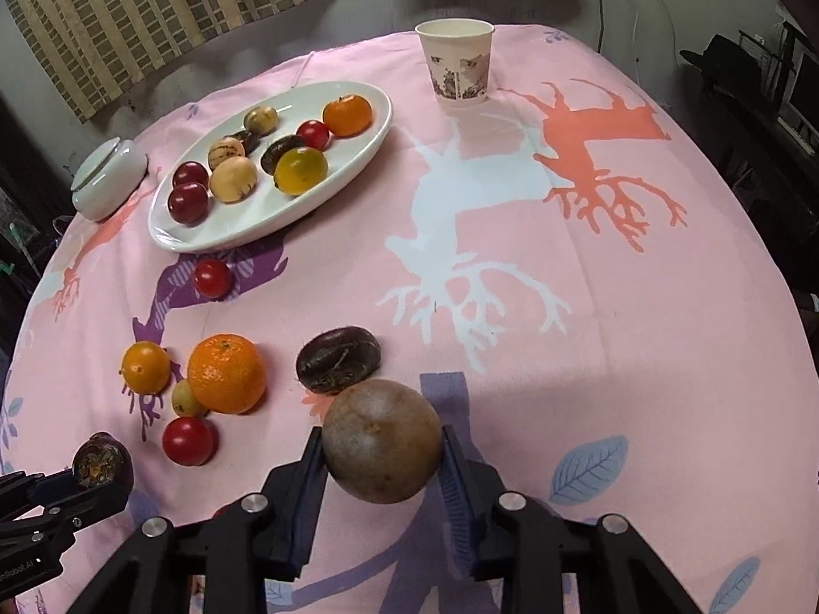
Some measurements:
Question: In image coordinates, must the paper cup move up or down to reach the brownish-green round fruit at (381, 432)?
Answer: down

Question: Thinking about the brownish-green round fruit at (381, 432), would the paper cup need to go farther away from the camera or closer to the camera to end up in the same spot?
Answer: closer

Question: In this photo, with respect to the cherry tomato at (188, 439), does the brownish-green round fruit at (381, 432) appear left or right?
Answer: right

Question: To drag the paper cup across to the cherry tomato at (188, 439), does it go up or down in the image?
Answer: down

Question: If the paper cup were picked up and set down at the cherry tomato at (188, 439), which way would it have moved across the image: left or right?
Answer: left

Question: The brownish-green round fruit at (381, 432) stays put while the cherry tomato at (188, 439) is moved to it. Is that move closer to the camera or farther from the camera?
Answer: closer

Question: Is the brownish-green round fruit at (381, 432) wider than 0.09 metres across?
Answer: no

